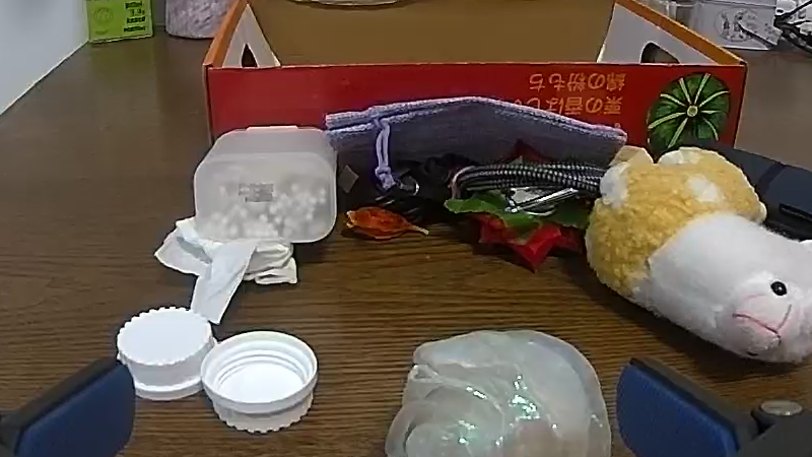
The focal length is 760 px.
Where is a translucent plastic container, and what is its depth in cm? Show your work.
Pixel: (268, 182)
Endpoints: (194, 184), (335, 184)
Size in the image = 335 − 194 = 141 px
True size ≈ 6.4 cm
Depth = focal length × true size / size in the image = 760 × 6.4 / 141 = 34.5 cm
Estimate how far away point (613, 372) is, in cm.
28.1
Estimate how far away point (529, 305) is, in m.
0.328
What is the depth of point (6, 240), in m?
0.380
